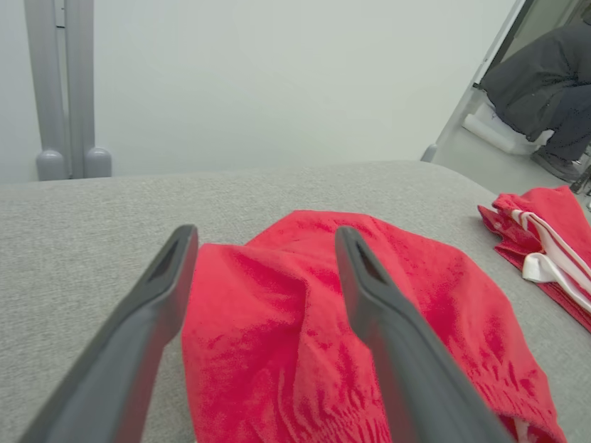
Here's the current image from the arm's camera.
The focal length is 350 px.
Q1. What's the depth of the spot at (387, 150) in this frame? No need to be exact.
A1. I'd say 101 cm.

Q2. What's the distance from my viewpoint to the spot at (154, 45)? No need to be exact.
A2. I'd estimate 50 cm.

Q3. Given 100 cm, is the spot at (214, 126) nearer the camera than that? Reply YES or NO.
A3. YES

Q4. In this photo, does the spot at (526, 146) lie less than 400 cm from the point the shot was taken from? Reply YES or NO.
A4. YES

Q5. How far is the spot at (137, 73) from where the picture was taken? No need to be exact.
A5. Around 51 cm.

